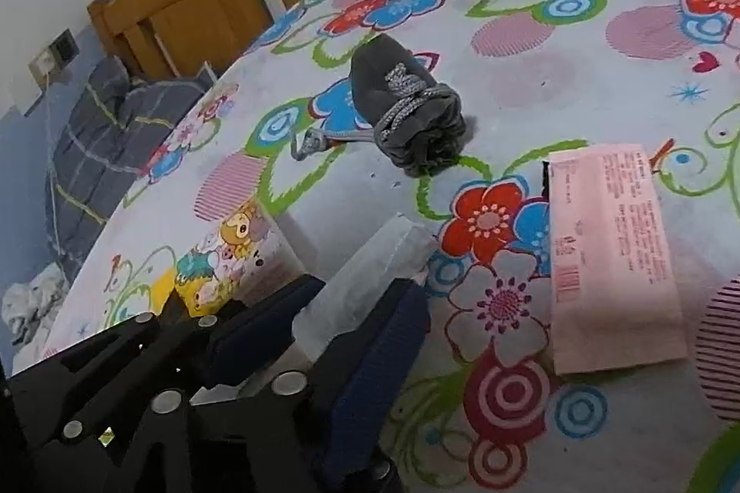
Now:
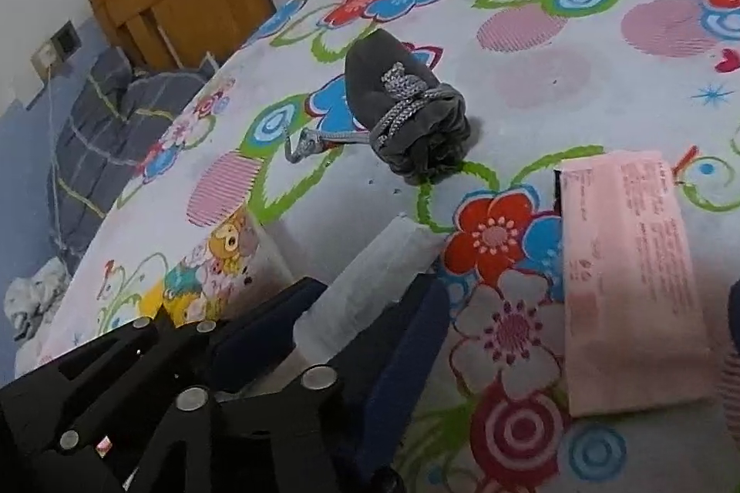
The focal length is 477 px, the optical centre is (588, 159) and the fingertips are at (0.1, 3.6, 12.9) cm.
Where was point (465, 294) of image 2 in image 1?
[461, 273]
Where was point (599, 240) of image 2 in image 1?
[583, 221]
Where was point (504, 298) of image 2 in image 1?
[497, 275]
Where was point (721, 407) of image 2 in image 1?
[694, 368]
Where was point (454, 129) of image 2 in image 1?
[450, 125]
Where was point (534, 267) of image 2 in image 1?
[524, 247]
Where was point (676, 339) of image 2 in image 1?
[652, 306]
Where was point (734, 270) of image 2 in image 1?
[705, 247]
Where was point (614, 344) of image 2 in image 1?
[596, 312]
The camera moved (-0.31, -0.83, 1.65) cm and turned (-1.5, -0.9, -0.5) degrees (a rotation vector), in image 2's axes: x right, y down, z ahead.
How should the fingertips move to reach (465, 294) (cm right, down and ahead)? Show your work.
Same point in image 1: (461, 273)
Lens distortion: small
With the camera's turn undone = (461, 273) rotated by (1.5, 0.9, 0.5) degrees = (469, 258)
Disparity in y = 258 - 294 = -36 px
Pixels from centre = 258 - 159 = 99 px
Depth = (focal length * move down - pixels from centre * move ahead) / disparity = (477 * (-0.83) - 99 * 1.65) / (-36) = (-395.91 - 163.35) / (-36) = -559.26 / (-36) = 15.5 cm
Right of the camera ~ -4.2 cm
Down from the camera ~ 4.6 cm
From the fingertips = (right, down, depth) - fingertips = (-4.2, 4.6, 15.5) - (0.1, 3.6, 12.9) = (-4.3, 1.0, 2.6) cm
Between the fingers? no
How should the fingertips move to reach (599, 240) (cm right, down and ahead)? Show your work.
Same point in image 1: (583, 221)
Lens distortion: small
With the camera's turn undone = (583, 221) rotated by (1.5, 0.9, 0.5) degrees = (590, 208)
Disparity in y = 208 - 240 = -32 px
Pixels from centre = 208 - 159 = 49 px
Depth = (focal length * move down - pixels from centre * move ahead) / disparity = (477 * (-0.83) - 49 * 1.65) / (-32) = (-395.91 - 80.85) / (-32) = -476.76 / (-32) = 14.9 cm
Right of the camera = (x - centre x) * depth / focal length = (599 - 588) * 14.9 / 477 = 0.3 cm
Down from the camera = (y - centre y) * depth / focal length = (240 - 159) * 14.9 / 477 = 2.5 cm
From the fingertips = (right, down, depth) - fingertips = (0.3, 2.5, 14.9) - (0.1, 3.6, 12.9) = (0.2, -1.1, 2.0) cm
Between the fingers? no
